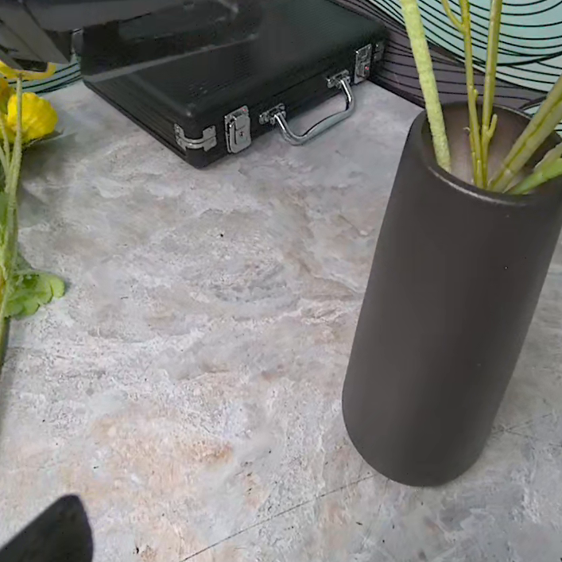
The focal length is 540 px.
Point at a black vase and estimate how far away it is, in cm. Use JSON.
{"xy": [465, 243], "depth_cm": 22.7}
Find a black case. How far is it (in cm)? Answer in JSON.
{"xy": [253, 64], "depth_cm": 58.4}
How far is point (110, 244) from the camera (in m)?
0.47
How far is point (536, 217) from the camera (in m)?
0.22
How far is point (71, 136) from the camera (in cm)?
56.7
